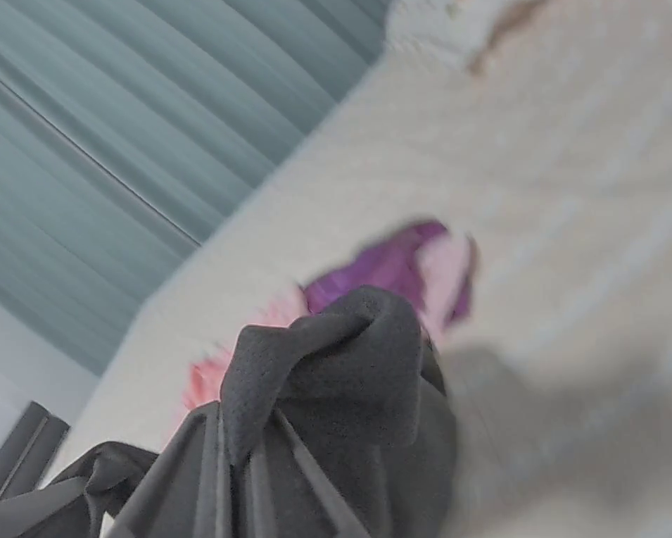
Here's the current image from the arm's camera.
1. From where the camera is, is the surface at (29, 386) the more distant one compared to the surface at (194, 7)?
Yes.
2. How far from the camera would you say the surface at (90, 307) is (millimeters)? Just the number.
2037
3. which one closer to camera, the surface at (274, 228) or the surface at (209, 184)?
surface at (274, 228)
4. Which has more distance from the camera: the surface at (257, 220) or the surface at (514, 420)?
surface at (257, 220)
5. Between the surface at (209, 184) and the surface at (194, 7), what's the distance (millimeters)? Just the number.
811
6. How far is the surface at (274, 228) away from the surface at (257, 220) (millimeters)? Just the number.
188
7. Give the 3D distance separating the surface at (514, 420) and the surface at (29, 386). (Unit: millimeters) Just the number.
2887
